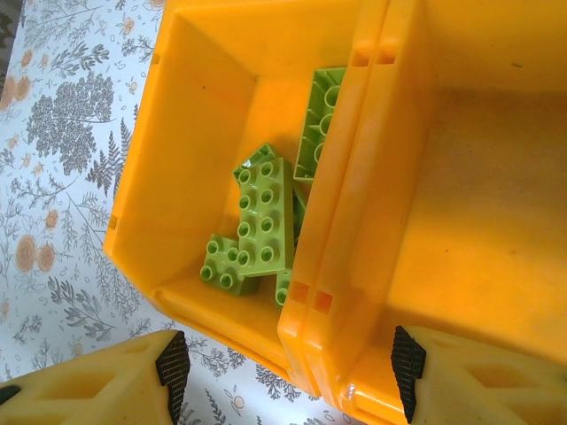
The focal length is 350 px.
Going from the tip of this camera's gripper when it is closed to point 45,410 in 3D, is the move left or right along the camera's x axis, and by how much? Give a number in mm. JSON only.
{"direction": "left", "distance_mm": 41}

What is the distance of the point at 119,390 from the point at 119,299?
10.02 inches

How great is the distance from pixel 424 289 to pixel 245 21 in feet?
0.528

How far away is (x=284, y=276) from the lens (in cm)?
18.8

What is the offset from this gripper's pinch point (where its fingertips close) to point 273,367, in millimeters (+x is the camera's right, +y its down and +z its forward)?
(-8, 43, 82)

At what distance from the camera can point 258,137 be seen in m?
0.234

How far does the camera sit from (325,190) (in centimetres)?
12.5

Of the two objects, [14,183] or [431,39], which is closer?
[431,39]

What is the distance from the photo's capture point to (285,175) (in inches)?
7.66

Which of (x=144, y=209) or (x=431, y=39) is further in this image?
(x=144, y=209)

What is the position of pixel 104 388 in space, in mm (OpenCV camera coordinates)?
(-34, 33, 64)

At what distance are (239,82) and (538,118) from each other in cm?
16.6

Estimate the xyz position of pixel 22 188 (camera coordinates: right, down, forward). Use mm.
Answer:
(-298, -27, 387)

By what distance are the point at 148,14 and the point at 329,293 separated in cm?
32.0

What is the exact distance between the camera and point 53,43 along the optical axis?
39.2 centimetres

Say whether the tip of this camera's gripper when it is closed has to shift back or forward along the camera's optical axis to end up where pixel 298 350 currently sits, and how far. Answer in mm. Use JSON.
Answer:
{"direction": "forward", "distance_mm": 36}

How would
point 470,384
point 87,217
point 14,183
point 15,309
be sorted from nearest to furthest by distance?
point 470,384 → point 87,217 → point 15,309 → point 14,183

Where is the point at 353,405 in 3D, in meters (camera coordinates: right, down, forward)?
(0.029, 0.084, 0.148)

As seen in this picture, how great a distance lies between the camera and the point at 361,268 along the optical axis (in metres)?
0.132

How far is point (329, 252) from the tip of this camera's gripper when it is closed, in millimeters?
38

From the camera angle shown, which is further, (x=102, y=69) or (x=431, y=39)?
(x=102, y=69)

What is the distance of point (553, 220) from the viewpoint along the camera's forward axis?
0.501 ft

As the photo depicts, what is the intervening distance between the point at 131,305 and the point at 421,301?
0.222 m

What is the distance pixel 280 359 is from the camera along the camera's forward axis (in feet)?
0.542

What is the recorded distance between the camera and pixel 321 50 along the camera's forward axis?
0.177m

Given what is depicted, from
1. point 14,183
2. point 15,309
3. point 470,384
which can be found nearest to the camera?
point 470,384

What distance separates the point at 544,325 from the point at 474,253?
4.0 cm
